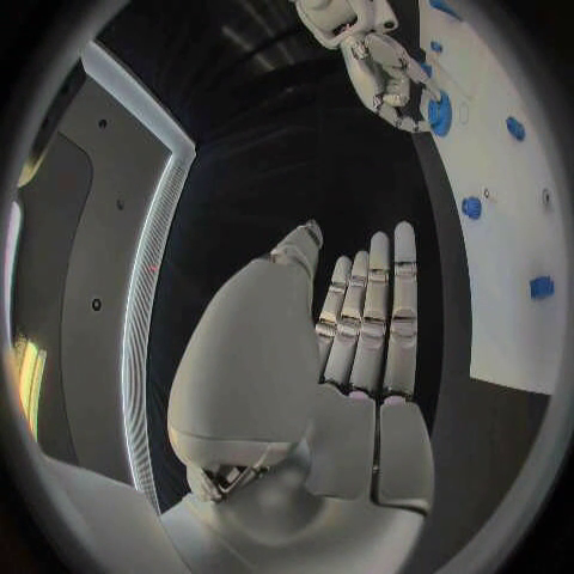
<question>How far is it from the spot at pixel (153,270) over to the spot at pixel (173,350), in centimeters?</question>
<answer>It comes to 49.1 cm.</answer>
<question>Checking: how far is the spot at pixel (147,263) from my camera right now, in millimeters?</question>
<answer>793 mm from the camera.</answer>
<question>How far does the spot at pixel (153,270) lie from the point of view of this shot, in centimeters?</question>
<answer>It's 81.3 cm away.</answer>
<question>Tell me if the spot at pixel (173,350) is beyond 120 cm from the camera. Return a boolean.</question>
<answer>False</answer>
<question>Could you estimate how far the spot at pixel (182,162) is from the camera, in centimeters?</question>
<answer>About 93.8 cm.</answer>
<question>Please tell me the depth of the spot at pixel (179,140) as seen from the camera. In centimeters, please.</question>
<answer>It's about 92.0 cm away.</answer>
